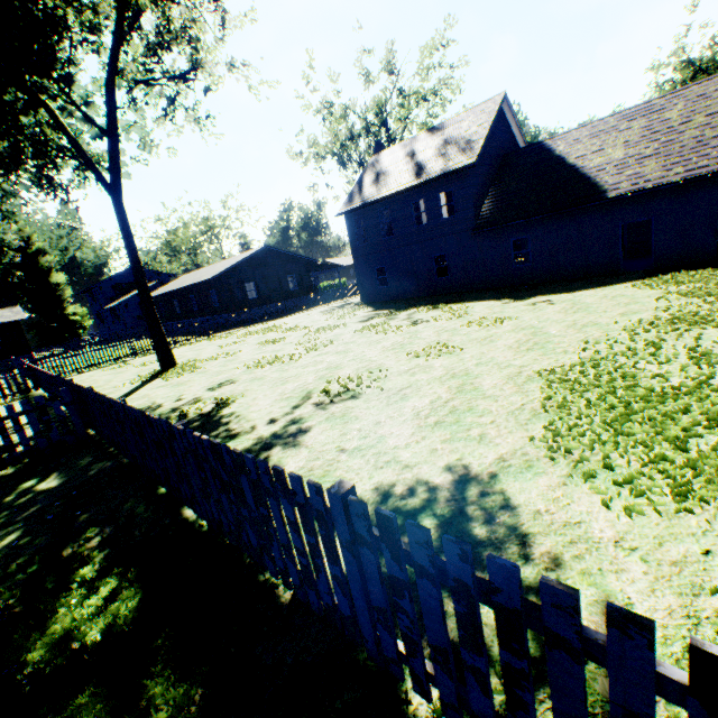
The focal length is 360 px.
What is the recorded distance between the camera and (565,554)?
2.84 meters

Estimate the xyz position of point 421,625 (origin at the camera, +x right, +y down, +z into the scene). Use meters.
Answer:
(0.44, 1.87, 2.52)

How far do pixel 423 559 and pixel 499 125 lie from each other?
27.9m

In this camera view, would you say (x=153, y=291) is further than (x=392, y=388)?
Yes

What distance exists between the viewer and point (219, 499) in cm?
350

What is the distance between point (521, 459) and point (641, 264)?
19937mm

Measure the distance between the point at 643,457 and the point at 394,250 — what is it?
75.6 ft

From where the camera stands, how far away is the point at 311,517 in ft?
7.64

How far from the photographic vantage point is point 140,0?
39.3ft

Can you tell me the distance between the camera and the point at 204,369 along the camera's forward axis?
13984mm

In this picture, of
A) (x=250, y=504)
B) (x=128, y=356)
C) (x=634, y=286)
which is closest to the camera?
(x=250, y=504)

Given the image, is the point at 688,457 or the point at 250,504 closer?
the point at 250,504

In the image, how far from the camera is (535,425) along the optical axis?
4.87 metres

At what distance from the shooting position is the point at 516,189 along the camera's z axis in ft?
67.3

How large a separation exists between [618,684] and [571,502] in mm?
2500

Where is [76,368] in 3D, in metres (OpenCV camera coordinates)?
(-16.53, 0.56, 21.03)

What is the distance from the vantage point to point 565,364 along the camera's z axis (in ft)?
22.6

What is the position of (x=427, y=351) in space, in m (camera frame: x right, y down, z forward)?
(1.88, -0.20, 9.76)

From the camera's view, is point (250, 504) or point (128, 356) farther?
point (128, 356)

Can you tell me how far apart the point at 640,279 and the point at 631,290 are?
7.61 ft

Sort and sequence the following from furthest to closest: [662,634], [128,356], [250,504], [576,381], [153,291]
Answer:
[153,291], [128,356], [576,381], [250,504], [662,634]

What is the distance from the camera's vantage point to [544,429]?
4637mm

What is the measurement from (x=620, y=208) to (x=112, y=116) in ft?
69.3
